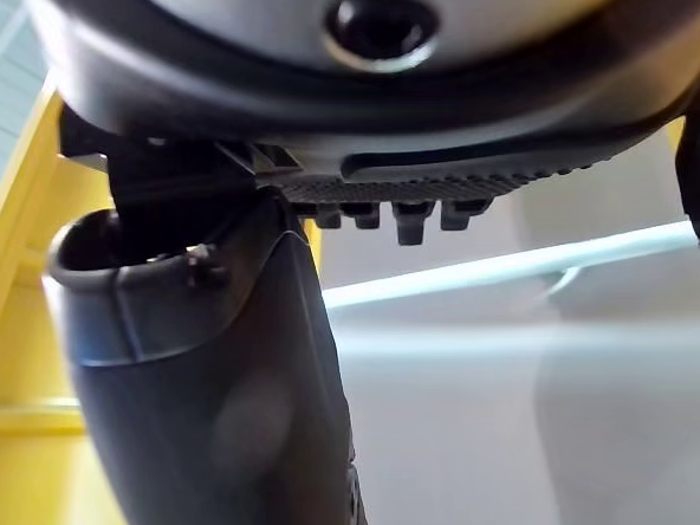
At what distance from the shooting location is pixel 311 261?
7.5 cm

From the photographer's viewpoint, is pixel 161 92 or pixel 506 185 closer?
pixel 161 92

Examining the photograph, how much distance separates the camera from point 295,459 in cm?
6.7

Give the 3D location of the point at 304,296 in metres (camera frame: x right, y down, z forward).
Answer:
(-0.008, 0.006, 0.064)

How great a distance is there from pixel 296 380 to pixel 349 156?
4.1cm

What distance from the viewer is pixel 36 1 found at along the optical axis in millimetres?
45

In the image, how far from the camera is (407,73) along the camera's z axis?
0.053m

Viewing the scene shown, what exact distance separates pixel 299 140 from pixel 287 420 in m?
0.049

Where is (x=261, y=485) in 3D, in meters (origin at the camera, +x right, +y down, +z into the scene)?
(-0.016, 0.041, 0.065)

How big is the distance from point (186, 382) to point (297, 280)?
2.3 cm

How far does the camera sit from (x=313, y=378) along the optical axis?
6.8cm

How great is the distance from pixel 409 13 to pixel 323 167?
29 mm

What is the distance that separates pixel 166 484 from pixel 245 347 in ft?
0.099

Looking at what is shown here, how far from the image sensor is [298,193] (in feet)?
0.281

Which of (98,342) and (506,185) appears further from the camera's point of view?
(506,185)

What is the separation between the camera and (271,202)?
0.063 metres

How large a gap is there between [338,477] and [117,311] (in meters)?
0.060

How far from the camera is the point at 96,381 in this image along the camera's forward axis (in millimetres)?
45

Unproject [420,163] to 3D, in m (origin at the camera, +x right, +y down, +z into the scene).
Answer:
(0.013, -0.018, 0.064)

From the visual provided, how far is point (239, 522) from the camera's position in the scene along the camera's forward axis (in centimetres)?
6.7

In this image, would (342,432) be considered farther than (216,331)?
Yes
